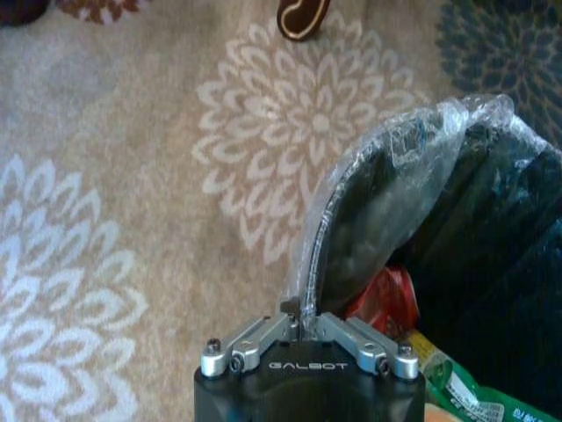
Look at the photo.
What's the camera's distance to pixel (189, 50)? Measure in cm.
63.1 cm.
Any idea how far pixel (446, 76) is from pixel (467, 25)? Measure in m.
0.149 m.
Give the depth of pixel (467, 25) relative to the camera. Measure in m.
0.700 m.
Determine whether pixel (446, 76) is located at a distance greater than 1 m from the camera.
No.
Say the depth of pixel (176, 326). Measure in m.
0.435 m.
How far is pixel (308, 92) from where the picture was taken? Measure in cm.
61.7 cm.
